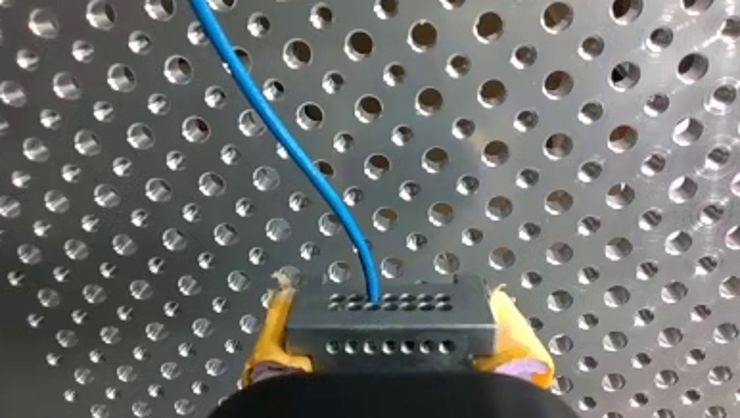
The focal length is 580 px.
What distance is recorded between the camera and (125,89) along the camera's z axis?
0.651ft

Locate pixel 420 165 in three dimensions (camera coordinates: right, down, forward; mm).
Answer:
(17, -15, 198)

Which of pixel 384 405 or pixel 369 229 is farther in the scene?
pixel 369 229

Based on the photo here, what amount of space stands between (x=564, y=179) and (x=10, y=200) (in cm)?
20.4

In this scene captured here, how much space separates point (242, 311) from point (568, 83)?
147mm

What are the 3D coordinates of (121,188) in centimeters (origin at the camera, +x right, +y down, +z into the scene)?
(-9.0, -0.7, 21.3)

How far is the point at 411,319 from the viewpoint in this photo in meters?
0.112

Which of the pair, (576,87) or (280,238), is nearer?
(576,87)

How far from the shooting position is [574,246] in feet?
0.674

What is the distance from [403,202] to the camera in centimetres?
20.4

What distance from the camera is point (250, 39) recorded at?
0.614 feet

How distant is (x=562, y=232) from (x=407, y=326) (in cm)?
11.3

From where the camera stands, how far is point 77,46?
0.194 metres

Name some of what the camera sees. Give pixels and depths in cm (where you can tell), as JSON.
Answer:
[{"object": "grey connector", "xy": [390, 325], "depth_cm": 11.0}, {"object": "perforated table", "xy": [585, 227], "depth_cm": 20.4}, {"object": "blue cable", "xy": [288, 140]}]

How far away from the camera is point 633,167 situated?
19.2 cm

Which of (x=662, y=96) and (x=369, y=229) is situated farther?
(x=369, y=229)

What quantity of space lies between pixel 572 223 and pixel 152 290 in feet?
0.532

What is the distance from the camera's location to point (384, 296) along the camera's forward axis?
0.121m
